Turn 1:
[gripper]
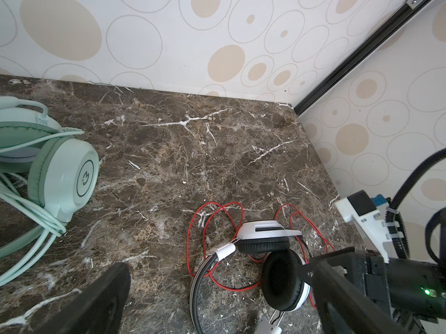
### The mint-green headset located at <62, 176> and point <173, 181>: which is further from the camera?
point <173, 181>

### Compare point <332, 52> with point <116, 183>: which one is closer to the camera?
point <116, 183>

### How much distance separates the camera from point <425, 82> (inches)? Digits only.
20.5

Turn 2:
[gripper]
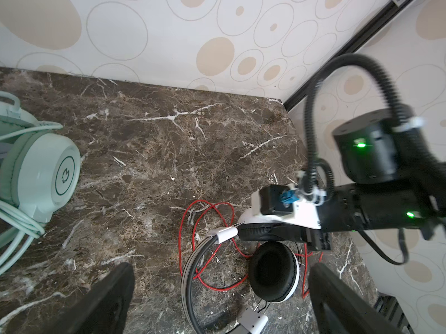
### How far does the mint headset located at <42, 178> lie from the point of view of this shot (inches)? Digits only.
8.4

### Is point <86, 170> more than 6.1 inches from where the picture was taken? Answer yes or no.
Yes

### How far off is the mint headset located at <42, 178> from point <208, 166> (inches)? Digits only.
11.6

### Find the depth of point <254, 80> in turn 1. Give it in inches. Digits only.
23.1

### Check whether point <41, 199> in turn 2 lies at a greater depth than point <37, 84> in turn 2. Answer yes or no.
No

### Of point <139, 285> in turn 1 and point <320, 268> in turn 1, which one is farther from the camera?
point <139, 285> in turn 1

